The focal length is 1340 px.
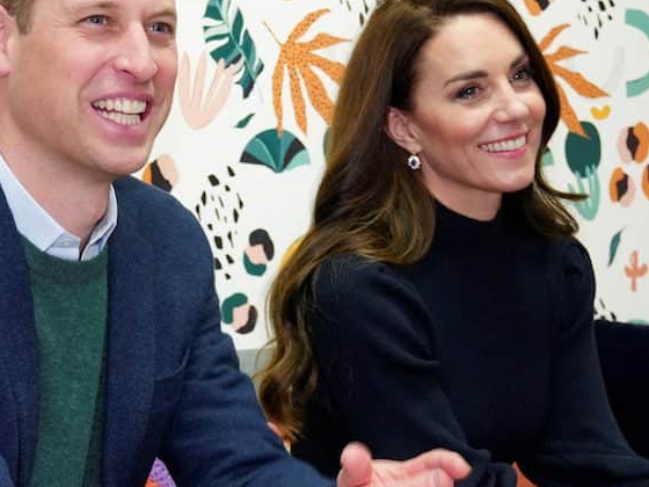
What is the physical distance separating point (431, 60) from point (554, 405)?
61 centimetres

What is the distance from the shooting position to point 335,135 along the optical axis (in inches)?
89.5

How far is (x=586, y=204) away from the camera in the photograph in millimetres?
3405

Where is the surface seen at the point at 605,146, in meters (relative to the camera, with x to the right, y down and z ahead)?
(0.71, -0.25, 3.42)

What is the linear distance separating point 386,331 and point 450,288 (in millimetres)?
215

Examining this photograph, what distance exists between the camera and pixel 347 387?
2012 mm

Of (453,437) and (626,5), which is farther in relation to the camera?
(626,5)

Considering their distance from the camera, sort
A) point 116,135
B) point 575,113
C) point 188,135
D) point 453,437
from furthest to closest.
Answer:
point 575,113, point 188,135, point 453,437, point 116,135

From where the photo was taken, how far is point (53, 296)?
4.97 feet

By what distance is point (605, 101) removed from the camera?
343 centimetres

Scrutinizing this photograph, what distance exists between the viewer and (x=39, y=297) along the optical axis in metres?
1.50

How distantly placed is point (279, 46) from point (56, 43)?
1292 millimetres

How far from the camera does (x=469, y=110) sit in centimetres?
220

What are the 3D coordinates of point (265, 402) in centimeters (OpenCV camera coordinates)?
(-9, 26, 216)

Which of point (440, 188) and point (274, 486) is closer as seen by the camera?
point (274, 486)

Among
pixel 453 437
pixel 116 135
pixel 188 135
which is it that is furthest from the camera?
pixel 188 135

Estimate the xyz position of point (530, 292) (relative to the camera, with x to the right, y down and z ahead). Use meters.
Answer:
(0.34, 0.08, 2.24)

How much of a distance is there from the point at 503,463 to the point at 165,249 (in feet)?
2.52

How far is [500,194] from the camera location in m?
2.33

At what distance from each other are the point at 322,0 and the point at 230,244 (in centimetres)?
56

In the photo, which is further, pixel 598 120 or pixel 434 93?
pixel 598 120

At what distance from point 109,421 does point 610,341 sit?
1385 millimetres

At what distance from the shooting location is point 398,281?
2.04 m
